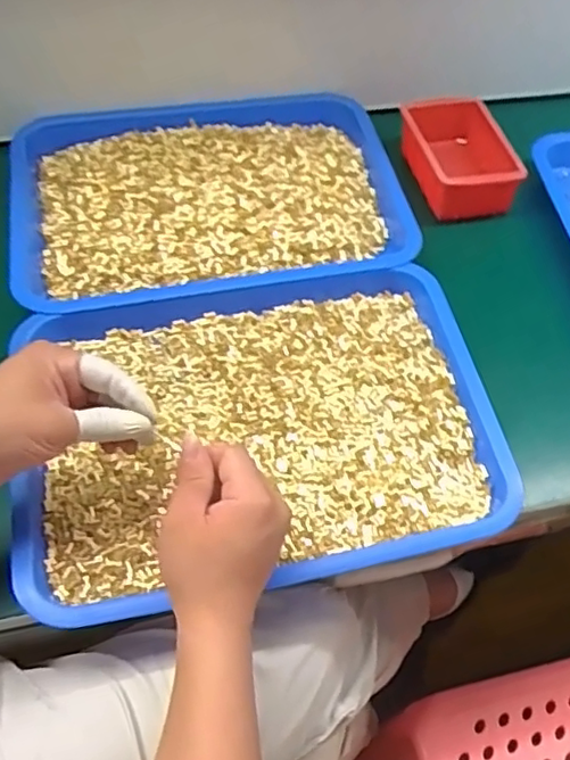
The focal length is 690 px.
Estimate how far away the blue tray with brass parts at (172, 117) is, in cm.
71.1
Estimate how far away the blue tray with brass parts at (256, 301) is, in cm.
57.1
